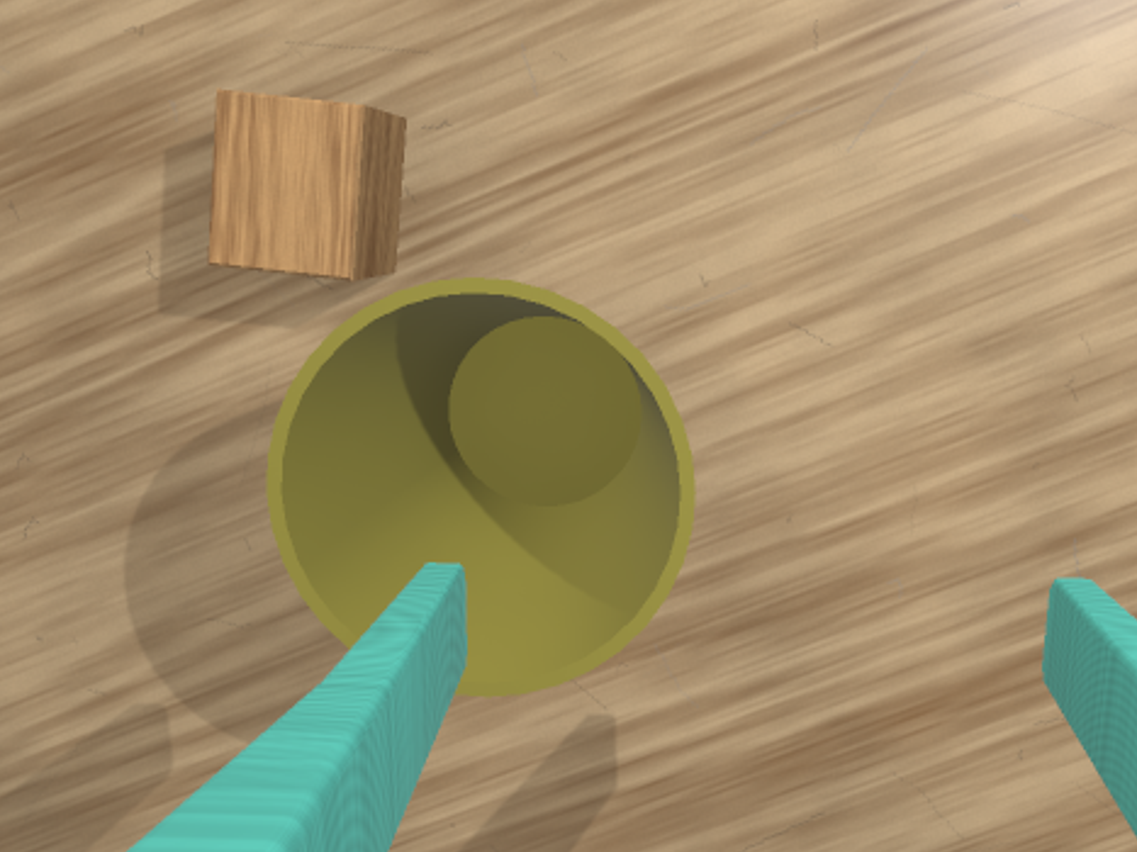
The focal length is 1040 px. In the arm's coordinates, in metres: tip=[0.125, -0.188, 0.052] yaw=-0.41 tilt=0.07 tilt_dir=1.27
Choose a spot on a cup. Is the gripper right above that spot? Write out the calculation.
Cup: at (485, 475)
Where the gripper would land: (733, 437)
Offset right in the image ≈ -0.070 m
Offset up in the image ≈ -0.012 m
Image right, in the arm's axes = (cos(yaw), sin(yaw)) = (cos(-0.41), sin(-0.41)) = (0.917, -0.399)
Image up, in the arm's axes = (-sin(yaw), cos(yaw)) = (0.399, 0.917)
Move = offset right × image right + offset up × image up = -0.070 × (0.917, -0.399) + (-0.012) × (0.399, 0.917) = (-0.069, 0.017) m
Target = tip + move = (0.125, -0.188) + (-0.069, 0.017) = (0.056, -0.171) m
Distance to move = √((-0.069)² + 0.017²) = 0.071 m
Lined up (within 0.02 m)? 0.071 ≥ 0.02, so no
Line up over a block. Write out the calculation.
Block: at (305, 186)
Where the gripper would land: (733, 437)
Offset right in the image ≈ -0.106 m
Offset up in the image ≈ 0.067 m
Image right, in the arm's axes = (cos(yaw), sin(yaw)) = (cos(-0.41), sin(-0.41)) = (0.917, -0.399)
Image up, in the arm's axes = (-sin(yaw), cos(yaw)) = (0.399, 0.917)
Move = offset right × image right + offset up × image up = -0.106 × (0.917, -0.399) + 0.067 × (0.399, 0.917) = (-0.070, 0.104) m
Target = tip + move = (0.125, -0.188) + (-0.070, 0.104) = (0.055, -0.084) m
Distance to move = √((-0.070)² + 0.104²) = 0.125 m
Lined up already (within 0.02 m)? 0.125 ≥ 0.02, so no
